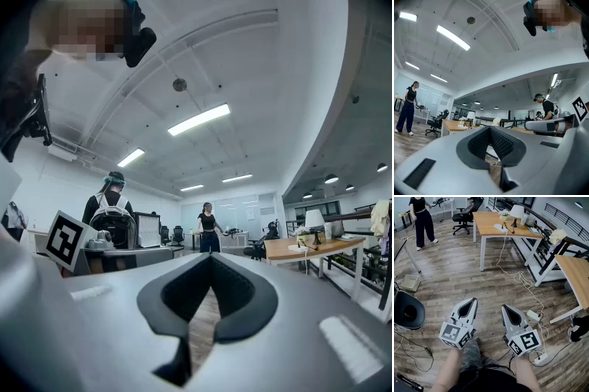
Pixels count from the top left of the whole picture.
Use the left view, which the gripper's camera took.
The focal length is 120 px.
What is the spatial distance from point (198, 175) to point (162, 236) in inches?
128.74

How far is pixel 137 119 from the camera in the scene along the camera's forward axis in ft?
8.351

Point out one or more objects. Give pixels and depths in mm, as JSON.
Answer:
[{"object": "lamp", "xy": [314, 221], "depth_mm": 744}]

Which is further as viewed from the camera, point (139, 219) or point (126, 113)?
point (126, 113)

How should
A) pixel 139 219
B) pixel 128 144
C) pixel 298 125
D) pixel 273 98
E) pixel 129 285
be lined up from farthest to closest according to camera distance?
pixel 128 144 > pixel 273 98 > pixel 298 125 > pixel 139 219 > pixel 129 285

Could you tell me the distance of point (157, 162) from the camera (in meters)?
4.560

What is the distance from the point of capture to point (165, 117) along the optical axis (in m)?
2.561

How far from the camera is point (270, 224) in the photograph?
2162mm

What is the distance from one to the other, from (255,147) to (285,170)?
134.1cm

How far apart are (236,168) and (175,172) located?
2843mm

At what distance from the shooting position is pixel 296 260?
659 millimetres

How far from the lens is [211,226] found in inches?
90.99

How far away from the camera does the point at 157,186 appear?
17.948 feet

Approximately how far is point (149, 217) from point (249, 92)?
3065 mm

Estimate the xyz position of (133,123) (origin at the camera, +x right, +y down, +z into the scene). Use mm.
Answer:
(-1680, -1895, 2617)

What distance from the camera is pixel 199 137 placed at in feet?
10.996

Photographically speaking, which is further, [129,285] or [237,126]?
[237,126]

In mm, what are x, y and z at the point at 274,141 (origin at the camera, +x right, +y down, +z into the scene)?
(2563, -1852, 3113)
